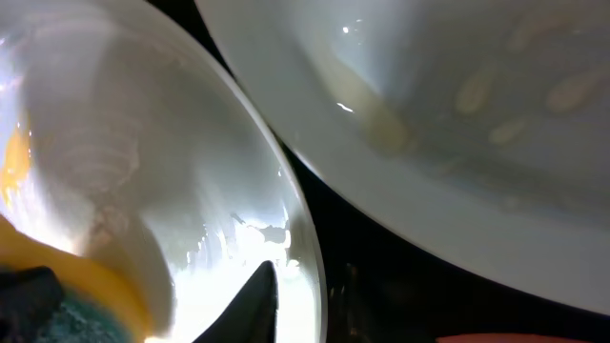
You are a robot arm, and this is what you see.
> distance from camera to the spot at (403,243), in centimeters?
around 9.0 centimeters
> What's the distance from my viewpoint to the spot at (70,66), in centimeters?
around 11.0 centimeters
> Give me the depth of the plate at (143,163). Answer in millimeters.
around 112 millimeters
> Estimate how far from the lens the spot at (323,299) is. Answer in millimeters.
around 99 millimeters
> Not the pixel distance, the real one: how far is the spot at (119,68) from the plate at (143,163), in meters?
around 0.033 meters
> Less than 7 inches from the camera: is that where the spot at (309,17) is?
yes
